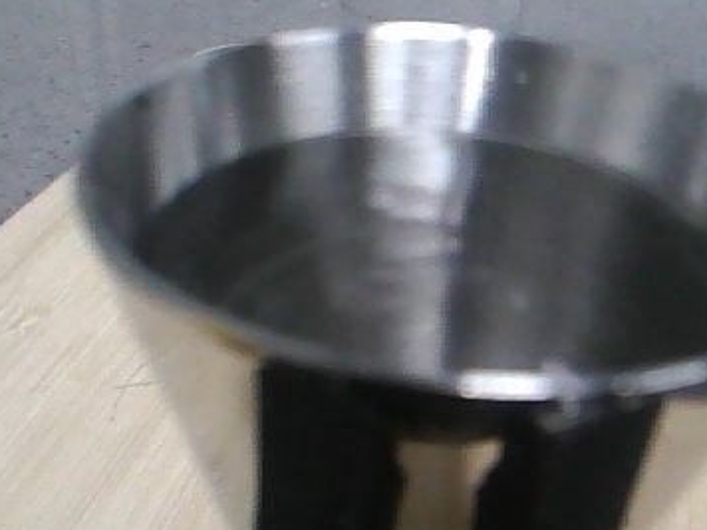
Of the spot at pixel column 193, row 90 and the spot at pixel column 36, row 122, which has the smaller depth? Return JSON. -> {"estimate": "spot at pixel column 193, row 90"}
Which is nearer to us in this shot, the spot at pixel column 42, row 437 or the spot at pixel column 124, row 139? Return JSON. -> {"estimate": "spot at pixel column 124, row 139"}
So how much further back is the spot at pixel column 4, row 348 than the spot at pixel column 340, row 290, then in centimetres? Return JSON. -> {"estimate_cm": 14.4}
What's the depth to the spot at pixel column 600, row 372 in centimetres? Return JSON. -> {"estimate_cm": 9.9}
